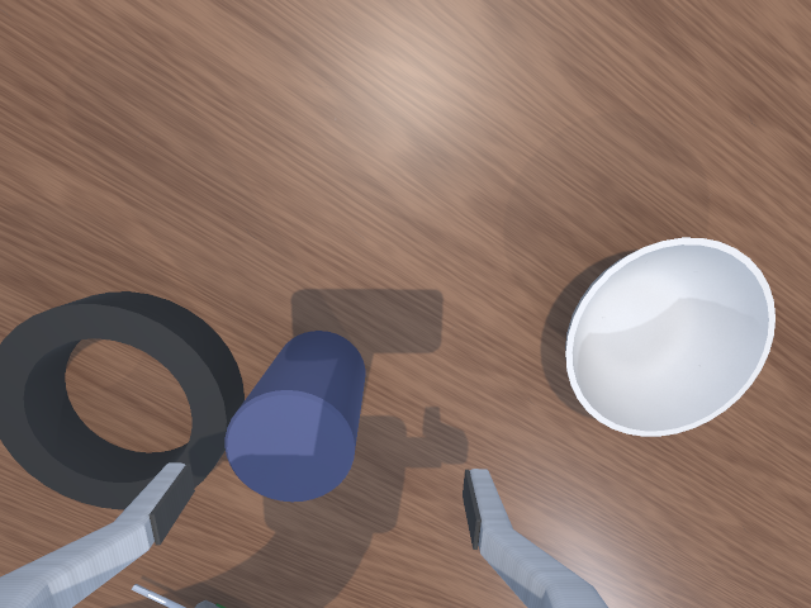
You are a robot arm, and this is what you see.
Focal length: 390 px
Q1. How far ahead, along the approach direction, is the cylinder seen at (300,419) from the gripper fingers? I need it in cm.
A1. 2.4 centimeters

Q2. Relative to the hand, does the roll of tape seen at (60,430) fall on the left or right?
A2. left

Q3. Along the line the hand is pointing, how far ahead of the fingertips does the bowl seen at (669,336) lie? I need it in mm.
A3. 92 millimeters

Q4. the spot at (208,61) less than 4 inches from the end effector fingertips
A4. no

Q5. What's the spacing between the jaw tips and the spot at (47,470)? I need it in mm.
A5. 170 millimeters

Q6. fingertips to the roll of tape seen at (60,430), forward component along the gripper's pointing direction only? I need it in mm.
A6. 75 millimeters

